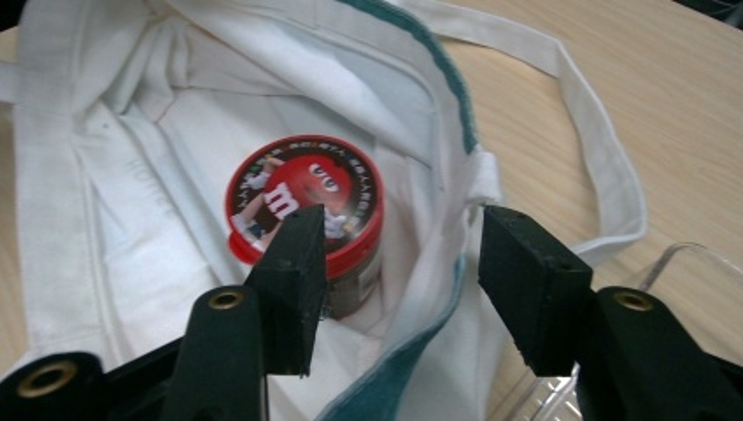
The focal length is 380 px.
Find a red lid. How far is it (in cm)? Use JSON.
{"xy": [307, 171], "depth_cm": 15.8}
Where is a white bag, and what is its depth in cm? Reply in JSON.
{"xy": [153, 86], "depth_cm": 27.5}
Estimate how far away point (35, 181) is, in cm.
21.4
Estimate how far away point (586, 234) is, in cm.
22.8
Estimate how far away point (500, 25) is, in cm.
30.9
